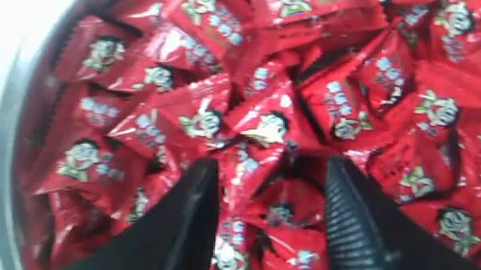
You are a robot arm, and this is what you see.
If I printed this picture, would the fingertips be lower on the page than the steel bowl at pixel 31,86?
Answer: Yes
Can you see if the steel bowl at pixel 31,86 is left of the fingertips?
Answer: Yes
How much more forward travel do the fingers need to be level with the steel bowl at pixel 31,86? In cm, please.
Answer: 4.8 cm
